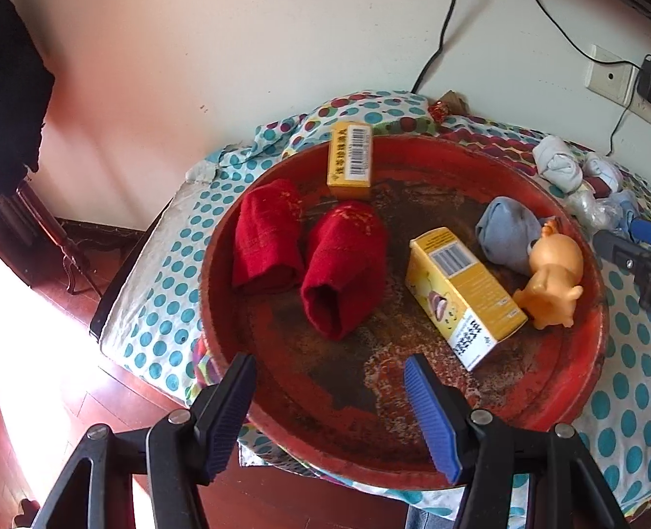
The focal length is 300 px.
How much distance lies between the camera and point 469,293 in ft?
0.519

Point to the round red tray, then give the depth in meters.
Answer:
(218, 281), 0.209 meters

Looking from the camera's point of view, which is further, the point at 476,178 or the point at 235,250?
the point at 476,178

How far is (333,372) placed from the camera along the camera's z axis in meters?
0.187

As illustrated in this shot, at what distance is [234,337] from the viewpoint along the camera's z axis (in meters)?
0.198

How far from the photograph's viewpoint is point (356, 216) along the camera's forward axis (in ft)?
0.681

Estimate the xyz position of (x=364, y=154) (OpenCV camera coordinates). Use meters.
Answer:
(0.027, -0.077, 0.199)

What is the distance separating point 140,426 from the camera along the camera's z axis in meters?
0.685

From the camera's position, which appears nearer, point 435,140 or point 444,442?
point 444,442

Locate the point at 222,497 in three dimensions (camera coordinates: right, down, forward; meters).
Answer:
(-0.267, 0.594, 0.566)

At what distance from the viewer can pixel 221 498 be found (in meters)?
0.565

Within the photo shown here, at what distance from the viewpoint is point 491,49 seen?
313 millimetres

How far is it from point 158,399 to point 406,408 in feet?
2.800

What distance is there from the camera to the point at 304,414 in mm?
171

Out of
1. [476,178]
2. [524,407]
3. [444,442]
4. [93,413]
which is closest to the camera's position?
[444,442]

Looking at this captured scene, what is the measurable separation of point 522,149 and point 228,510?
0.972 meters

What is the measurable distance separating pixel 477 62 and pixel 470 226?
0.992 feet

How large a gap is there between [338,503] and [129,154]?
1.117 m
